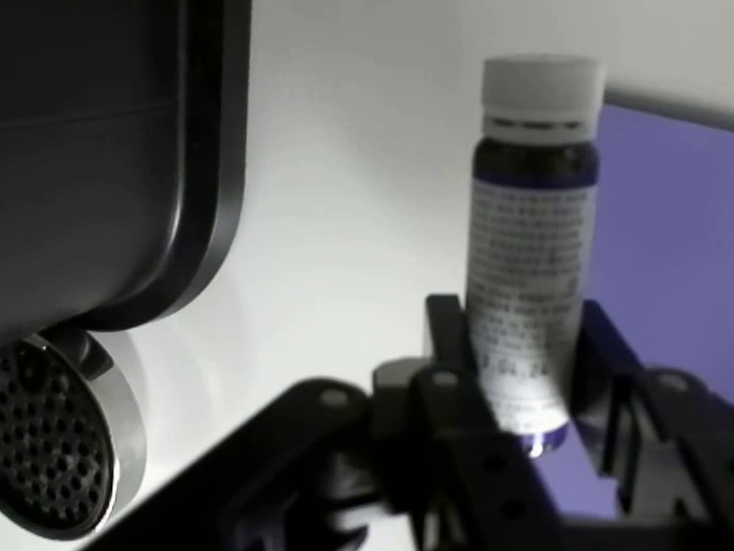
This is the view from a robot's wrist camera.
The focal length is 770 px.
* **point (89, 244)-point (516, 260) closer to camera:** point (516, 260)
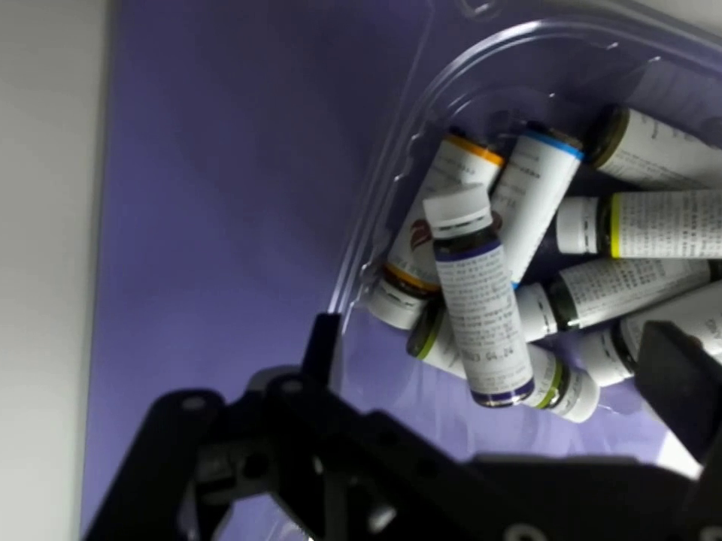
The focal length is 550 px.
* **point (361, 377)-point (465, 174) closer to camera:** point (465, 174)
